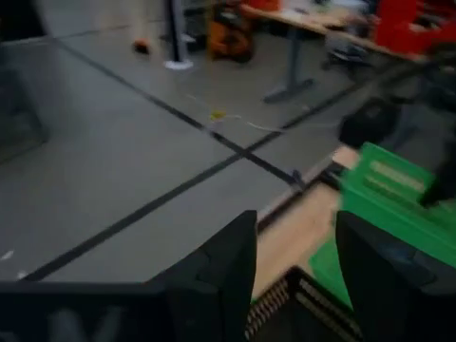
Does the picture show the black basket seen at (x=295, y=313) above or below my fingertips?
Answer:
In the picture, the black basket seen at (x=295, y=313) is below the fingertips.
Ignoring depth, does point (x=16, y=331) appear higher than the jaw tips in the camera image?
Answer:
No.
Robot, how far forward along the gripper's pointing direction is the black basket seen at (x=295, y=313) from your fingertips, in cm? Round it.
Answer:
Roughly 21 cm ahead of the tips.
